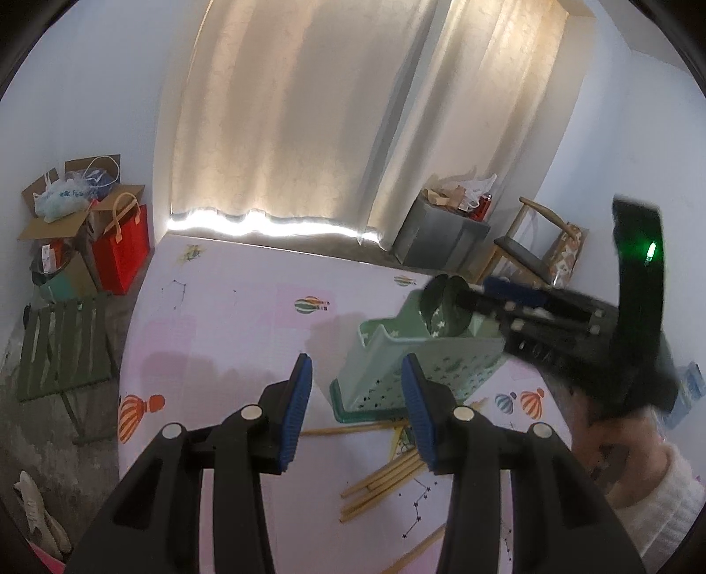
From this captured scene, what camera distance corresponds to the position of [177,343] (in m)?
0.293

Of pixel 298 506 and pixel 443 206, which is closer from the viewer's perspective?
pixel 298 506

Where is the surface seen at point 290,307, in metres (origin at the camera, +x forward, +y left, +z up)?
(0.406, 0.094, -0.016)

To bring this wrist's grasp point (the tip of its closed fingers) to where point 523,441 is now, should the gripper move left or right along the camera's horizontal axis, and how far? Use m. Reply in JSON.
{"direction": "right", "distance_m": 0.052}

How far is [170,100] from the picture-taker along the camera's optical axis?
0.753 m

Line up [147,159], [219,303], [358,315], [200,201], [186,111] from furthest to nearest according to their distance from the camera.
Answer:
[200,201], [186,111], [147,159], [358,315], [219,303]

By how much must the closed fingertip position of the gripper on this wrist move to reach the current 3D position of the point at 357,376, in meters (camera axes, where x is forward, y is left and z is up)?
(0.119, -0.004, -0.039)

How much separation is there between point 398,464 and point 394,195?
1541 millimetres

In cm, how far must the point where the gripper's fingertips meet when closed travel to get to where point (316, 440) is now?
18.7

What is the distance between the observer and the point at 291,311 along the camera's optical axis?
401 millimetres

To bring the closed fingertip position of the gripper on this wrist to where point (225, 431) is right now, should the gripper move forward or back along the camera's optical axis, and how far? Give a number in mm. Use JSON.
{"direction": "back", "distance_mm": 62}

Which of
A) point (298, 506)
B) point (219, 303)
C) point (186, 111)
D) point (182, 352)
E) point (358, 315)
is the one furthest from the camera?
point (186, 111)

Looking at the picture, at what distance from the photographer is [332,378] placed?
13.21 inches

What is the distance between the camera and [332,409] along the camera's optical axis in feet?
0.991

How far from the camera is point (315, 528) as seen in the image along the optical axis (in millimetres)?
189

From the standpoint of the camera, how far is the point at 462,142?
138.4 cm

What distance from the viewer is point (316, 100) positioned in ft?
3.665

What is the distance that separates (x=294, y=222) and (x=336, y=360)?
136.8 centimetres

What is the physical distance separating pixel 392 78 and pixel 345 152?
516mm

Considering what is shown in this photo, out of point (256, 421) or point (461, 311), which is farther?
point (461, 311)

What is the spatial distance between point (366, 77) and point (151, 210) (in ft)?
4.072

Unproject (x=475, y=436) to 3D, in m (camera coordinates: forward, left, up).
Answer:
(0.065, -0.035, -0.039)

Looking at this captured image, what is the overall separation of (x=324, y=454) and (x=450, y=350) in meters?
0.170

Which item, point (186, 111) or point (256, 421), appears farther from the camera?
point (186, 111)

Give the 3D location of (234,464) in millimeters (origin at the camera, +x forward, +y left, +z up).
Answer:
(56, 31, -43)

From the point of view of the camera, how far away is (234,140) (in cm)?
114.3

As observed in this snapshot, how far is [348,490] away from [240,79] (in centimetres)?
154.4
